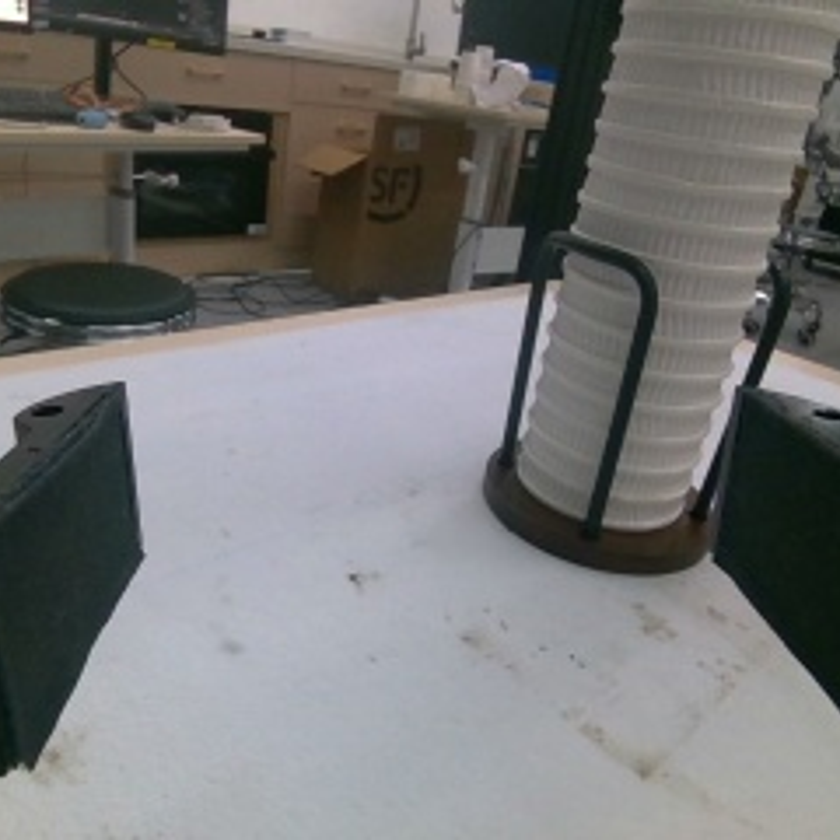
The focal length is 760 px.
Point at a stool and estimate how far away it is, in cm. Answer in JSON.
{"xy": [71, 302], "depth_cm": 118.3}
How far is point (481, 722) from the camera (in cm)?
23.4
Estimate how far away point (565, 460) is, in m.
0.327
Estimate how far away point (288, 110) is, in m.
2.785
